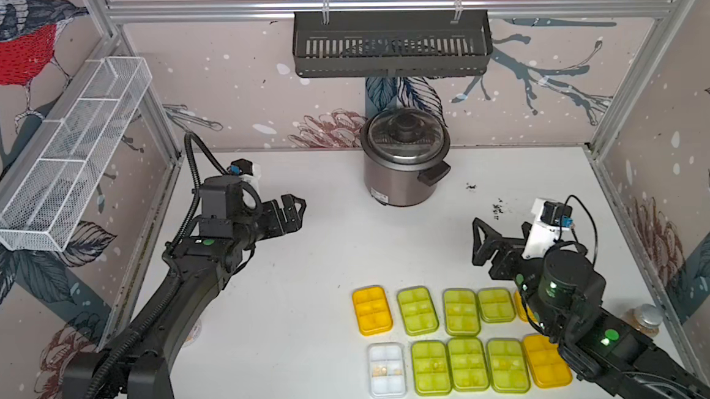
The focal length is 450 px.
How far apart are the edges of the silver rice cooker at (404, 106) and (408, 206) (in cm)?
25.0
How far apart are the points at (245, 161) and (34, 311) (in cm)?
45.3
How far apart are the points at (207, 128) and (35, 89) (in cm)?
47.3
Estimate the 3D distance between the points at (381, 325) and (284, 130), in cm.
61.2
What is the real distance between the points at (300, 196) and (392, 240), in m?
0.257
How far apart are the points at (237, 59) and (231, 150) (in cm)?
28.3
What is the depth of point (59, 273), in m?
0.835
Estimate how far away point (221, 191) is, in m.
0.656
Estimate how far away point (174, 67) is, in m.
1.085
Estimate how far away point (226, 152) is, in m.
1.246
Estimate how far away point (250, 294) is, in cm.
96.4
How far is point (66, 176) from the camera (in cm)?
76.4
